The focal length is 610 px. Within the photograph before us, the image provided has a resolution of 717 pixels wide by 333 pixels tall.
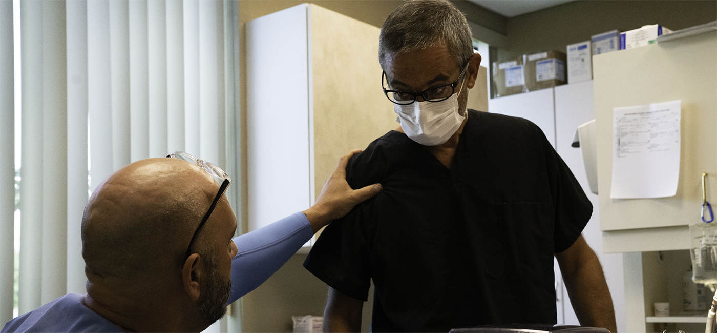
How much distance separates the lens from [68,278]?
199cm

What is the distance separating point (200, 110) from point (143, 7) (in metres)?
0.44

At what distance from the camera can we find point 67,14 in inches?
79.9

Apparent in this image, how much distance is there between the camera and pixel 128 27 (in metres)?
2.18

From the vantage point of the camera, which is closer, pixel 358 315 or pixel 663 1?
pixel 358 315

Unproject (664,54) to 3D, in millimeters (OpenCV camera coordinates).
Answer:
(1031, -376, 2062)

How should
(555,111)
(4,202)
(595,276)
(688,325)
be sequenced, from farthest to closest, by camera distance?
1. (555,111)
2. (688,325)
3. (4,202)
4. (595,276)

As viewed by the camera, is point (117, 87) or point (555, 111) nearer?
point (117, 87)

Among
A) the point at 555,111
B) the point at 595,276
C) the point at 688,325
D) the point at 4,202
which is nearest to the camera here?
the point at 595,276

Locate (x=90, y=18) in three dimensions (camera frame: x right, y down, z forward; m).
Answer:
(-0.91, -0.51, 2.09)

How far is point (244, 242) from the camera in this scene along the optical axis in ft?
4.46

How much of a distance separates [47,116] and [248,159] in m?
0.83

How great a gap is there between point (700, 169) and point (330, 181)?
4.42 ft

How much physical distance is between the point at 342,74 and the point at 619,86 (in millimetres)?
1022

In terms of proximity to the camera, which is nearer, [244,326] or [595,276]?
[595,276]

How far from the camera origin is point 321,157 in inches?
91.3

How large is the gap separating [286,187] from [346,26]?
687 mm

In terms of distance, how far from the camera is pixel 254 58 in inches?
101

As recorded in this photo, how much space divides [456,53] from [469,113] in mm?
195

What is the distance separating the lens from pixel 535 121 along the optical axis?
4105 mm

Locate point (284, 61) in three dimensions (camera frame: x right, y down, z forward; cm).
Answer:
(-29, -41, 241)

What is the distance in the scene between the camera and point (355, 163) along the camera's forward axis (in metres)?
1.35

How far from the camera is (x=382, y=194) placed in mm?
1274
